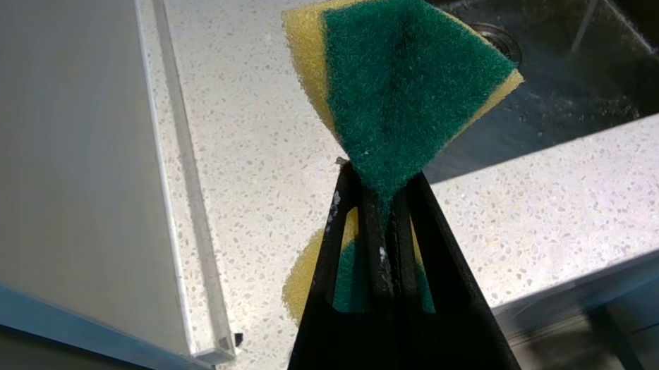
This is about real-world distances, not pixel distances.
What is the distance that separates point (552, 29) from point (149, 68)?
63.3 cm

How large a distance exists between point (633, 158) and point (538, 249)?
10.6 cm

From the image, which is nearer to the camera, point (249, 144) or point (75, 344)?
point (75, 344)

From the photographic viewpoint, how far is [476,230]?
1.055ft

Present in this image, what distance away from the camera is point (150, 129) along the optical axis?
1.106ft

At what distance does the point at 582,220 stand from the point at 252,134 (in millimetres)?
258

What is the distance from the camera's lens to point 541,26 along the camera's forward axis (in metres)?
0.732

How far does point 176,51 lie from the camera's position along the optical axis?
1.435 ft

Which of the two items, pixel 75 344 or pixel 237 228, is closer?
pixel 75 344

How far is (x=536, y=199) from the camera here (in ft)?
1.072

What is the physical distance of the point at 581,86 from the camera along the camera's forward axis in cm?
67.0

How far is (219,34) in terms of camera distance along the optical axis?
0.445 m

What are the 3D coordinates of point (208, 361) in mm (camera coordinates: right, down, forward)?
(-74, 109, 282)

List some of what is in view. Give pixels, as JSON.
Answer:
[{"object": "green-and-yellow sponge", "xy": [402, 85]}]

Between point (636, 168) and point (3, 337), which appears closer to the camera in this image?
point (3, 337)

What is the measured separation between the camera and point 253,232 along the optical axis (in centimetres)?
34.0

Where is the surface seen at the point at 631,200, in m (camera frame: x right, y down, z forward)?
(0.215, 0.011, 0.320)

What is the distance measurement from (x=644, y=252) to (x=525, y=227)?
7.9 centimetres
